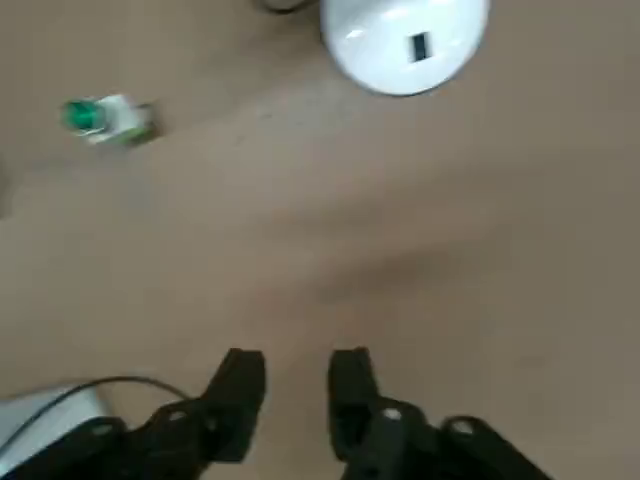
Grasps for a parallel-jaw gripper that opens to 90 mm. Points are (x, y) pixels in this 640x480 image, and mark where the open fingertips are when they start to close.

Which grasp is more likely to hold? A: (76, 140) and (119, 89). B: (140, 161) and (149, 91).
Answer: A

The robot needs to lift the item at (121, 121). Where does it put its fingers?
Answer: [[104, 156], [105, 84]]

